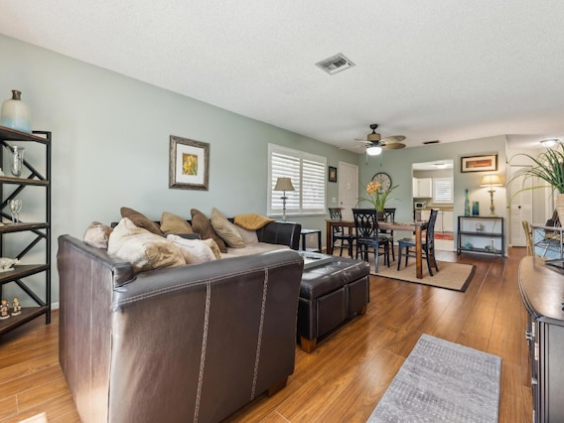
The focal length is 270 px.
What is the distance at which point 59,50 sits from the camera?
262cm

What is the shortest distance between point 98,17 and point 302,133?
3.77 meters

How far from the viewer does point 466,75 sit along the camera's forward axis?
2.91 m

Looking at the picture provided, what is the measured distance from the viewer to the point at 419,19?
2.05 m

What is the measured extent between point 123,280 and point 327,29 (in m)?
2.35

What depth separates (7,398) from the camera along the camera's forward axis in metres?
1.48

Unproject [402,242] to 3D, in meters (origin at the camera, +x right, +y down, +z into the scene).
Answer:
(1.92, 0.50, 4.19)

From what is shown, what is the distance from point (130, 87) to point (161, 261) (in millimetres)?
2926

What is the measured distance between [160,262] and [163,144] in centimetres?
278

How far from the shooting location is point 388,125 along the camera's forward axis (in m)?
4.77

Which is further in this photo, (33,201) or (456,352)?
(33,201)

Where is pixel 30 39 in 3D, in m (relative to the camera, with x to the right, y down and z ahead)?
(-2.24, -1.54, 2.46)

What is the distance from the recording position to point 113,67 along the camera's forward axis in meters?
2.92

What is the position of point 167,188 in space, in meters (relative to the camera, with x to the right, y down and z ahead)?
(-1.47, -0.30, 3.50)

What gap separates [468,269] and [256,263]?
4.36 metres

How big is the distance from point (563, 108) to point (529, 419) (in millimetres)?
4577

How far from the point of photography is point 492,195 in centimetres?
549

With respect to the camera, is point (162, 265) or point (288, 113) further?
point (288, 113)

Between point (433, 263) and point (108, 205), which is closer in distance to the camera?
point (108, 205)

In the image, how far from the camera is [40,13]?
2121 millimetres

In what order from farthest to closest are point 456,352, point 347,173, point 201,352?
point 347,173, point 456,352, point 201,352

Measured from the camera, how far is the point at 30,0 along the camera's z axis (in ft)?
6.52

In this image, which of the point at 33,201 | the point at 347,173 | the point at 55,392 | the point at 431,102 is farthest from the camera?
the point at 347,173
